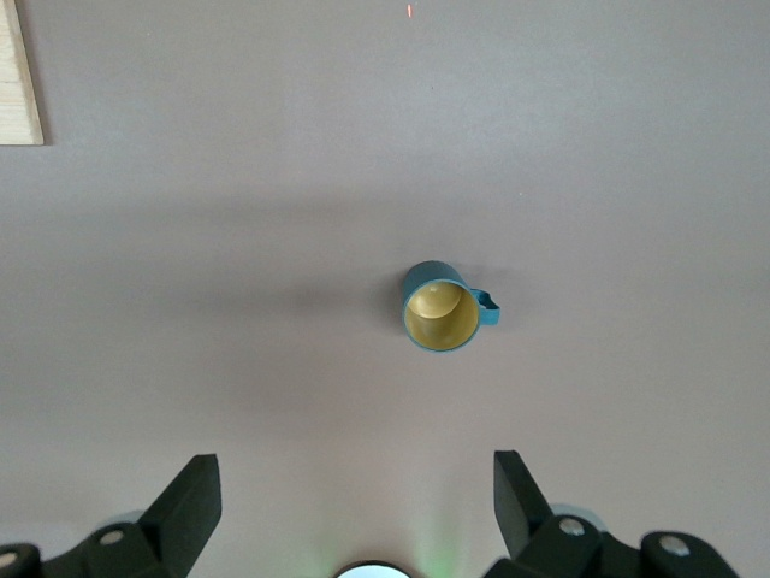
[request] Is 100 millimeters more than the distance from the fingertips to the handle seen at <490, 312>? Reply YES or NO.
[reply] NO
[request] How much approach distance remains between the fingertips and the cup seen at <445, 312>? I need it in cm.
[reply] 41.9 centimeters
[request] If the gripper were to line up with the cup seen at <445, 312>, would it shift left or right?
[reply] right
